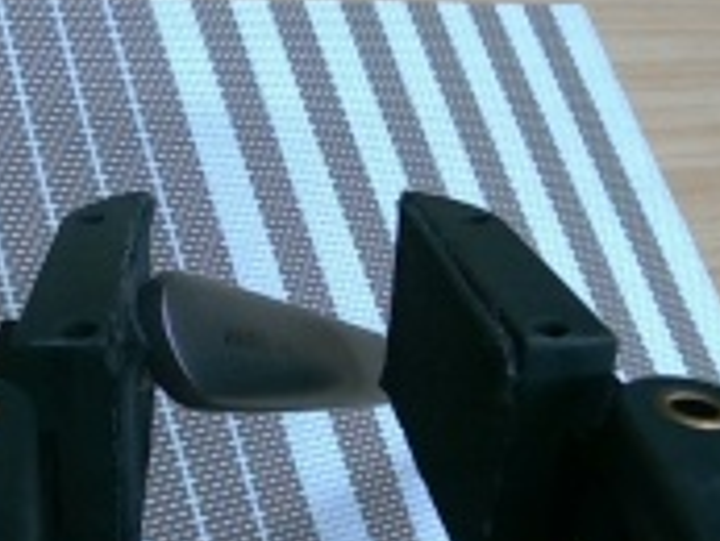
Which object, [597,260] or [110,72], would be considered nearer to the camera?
[110,72]

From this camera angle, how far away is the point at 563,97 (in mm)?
287

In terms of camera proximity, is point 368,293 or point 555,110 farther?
point 555,110

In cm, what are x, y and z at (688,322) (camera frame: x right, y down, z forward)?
(9.2, 1.5, 27.3)

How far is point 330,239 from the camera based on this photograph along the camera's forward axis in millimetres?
222

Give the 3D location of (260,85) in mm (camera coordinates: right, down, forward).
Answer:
(-26, -47, 231)

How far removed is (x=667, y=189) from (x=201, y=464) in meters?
0.177

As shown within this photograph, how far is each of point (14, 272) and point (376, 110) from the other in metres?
0.110

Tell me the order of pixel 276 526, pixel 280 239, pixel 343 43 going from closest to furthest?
pixel 276 526
pixel 280 239
pixel 343 43

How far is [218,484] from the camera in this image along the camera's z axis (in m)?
0.185

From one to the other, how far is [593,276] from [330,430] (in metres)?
0.096

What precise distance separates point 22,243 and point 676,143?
212 millimetres

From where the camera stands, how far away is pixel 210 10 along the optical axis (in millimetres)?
233

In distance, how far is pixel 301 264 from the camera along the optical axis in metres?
0.215

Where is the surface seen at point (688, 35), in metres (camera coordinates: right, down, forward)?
(0.111, -0.081, 0.335)

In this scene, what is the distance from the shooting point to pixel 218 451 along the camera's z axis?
18.8 cm

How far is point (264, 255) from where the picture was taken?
0.211 meters

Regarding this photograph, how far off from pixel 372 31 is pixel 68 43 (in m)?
0.089

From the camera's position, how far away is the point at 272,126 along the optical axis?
22.8 cm

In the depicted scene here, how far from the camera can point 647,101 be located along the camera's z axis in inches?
12.11

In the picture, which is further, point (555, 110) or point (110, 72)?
point (555, 110)

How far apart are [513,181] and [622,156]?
0.046 metres

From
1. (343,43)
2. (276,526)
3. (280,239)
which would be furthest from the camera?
(343,43)
